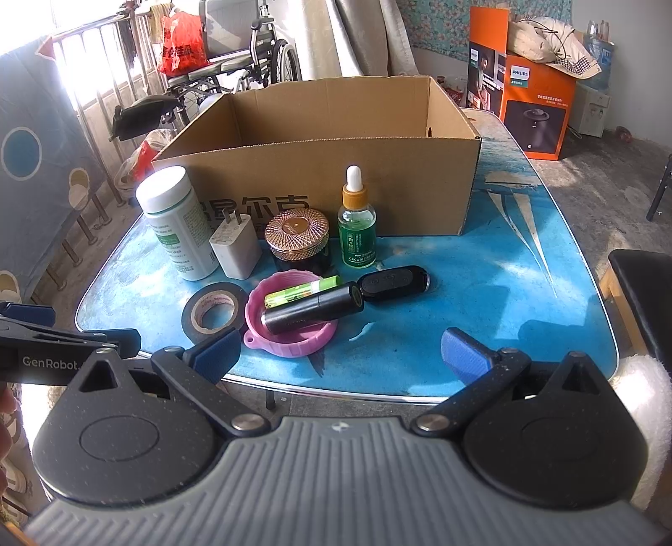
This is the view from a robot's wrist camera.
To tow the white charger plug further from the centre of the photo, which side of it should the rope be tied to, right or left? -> Left
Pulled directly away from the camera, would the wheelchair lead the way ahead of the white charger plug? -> Yes
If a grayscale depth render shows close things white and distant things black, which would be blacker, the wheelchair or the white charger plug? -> The wheelchair
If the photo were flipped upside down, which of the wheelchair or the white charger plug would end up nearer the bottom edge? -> The wheelchair
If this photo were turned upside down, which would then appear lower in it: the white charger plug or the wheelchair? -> The wheelchair
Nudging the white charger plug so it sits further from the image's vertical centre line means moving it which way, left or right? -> Left
